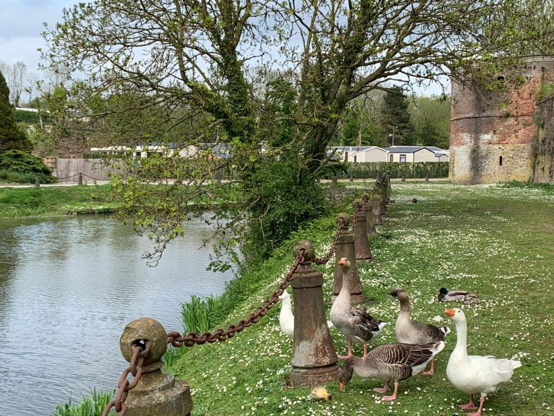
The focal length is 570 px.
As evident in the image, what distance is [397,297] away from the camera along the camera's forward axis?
20.0ft

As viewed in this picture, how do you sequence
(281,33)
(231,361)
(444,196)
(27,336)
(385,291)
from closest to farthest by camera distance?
(231,361)
(385,291)
(27,336)
(281,33)
(444,196)

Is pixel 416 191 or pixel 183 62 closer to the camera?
pixel 183 62

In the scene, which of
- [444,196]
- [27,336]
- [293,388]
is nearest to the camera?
[293,388]

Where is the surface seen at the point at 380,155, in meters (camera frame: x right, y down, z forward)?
(14.47, -7.27, 79.74)

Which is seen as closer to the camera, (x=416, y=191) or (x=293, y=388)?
(x=293, y=388)

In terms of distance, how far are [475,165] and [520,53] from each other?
33046mm

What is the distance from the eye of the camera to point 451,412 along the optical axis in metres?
5.00

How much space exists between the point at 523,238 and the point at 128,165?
32.0ft

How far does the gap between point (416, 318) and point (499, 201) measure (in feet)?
71.5

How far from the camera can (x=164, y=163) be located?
12588 millimetres

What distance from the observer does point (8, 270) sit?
2022 centimetres

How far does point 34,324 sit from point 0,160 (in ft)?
130

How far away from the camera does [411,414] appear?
5.00 metres

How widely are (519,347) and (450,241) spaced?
7.94 m

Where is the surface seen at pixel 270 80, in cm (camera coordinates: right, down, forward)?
(-22, -413, 1841)

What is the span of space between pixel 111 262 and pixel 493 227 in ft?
45.4

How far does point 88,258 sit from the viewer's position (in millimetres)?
22584

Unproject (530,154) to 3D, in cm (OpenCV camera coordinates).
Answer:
(1971, -418, 4473)

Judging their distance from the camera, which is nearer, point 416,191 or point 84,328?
point 84,328

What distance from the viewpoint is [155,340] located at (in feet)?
9.49

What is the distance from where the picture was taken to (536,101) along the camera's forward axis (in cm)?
4060

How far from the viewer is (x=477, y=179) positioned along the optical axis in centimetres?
4867
